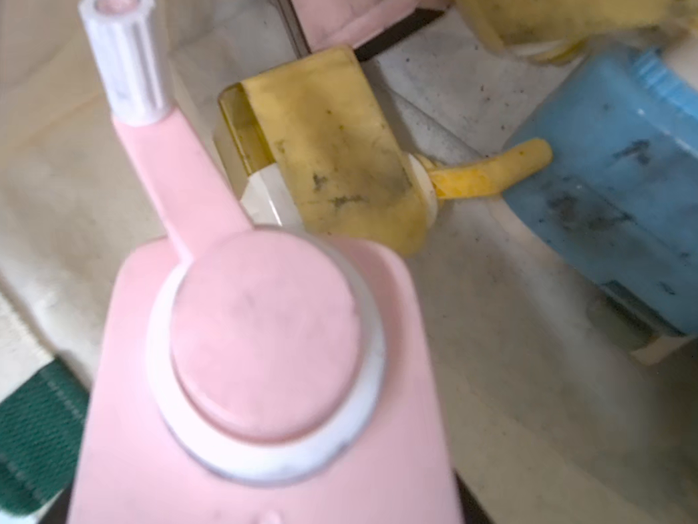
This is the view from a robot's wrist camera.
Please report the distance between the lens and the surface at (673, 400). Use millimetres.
about 219 mm

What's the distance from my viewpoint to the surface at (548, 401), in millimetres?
about 215 mm

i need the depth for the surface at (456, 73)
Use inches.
about 9.1 in

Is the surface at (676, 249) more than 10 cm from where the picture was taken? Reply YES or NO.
YES

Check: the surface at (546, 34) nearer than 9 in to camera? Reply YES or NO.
YES

